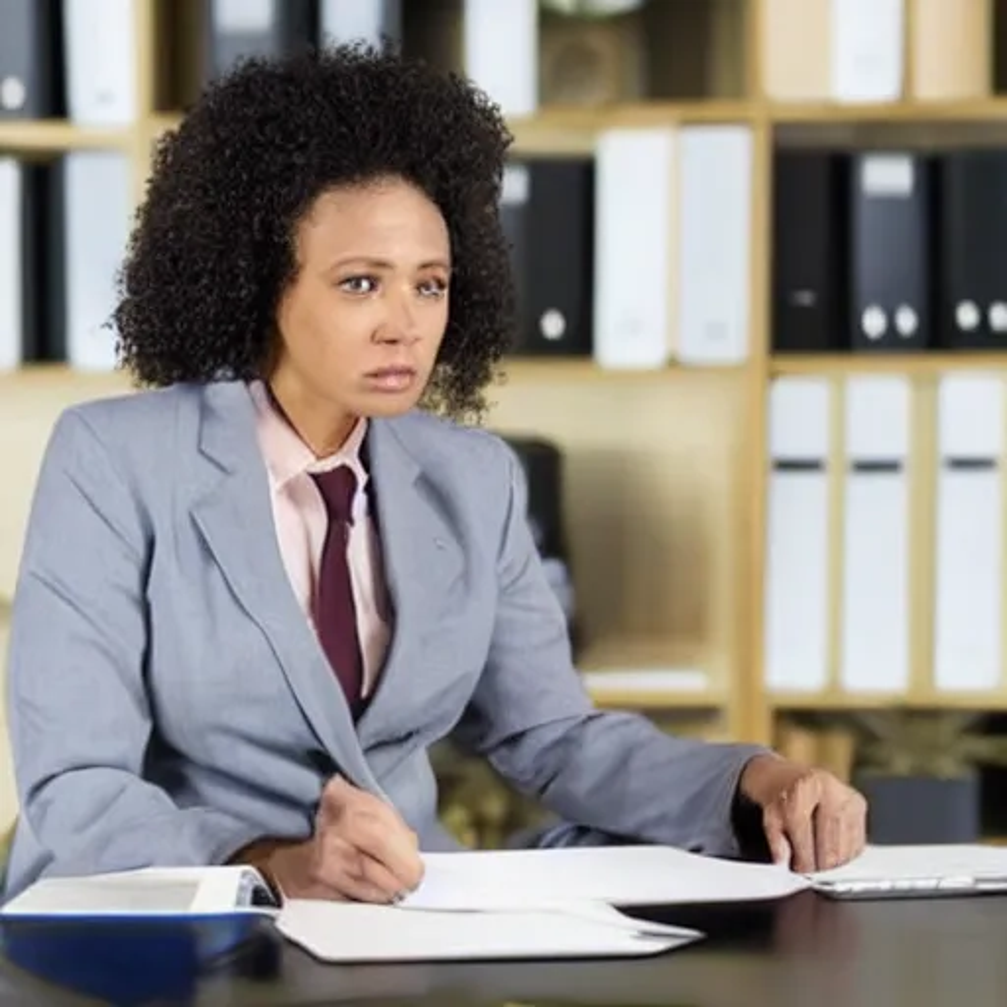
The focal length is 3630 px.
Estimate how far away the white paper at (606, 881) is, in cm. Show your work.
Opposite edges: (407, 894), (810, 881)
Actual span: about 23.7 cm
Apparent span = sqrt((810 - 407)^2 + (894 - 881)^2) = 403 px
Distance from the camera = focal length * actual span / apparent span = 3630 * 23.7 / 403 = 213.5 cm
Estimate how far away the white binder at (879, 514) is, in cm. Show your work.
Opposite edges: (876, 375), (874, 691)
Actual span: about 37.8 cm
Apparent span = sqrt((876 - 874)^2 + (691 - 375)^2) = 316 px
Distance from the camera = focal length * actual span / apparent span = 3630 * 37.8 / 316 = 434.2 cm
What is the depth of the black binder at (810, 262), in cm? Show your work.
Opposite edges: (810, 150), (810, 350)
Actual span: about 24.1 cm
Apparent span = 350 - 150 = 200 px
Distance from the camera = focal length * actual span / apparent span = 3630 * 24.1 / 200 = 437.4 cm
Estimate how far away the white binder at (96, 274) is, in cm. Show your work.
Opposite edges: (97, 152), (97, 369)
Actual span: about 26.1 cm
Apparent span = 369 - 152 = 217 px
Distance from the camera = focal length * actual span / apparent span = 3630 * 26.1 / 217 = 436.6 cm
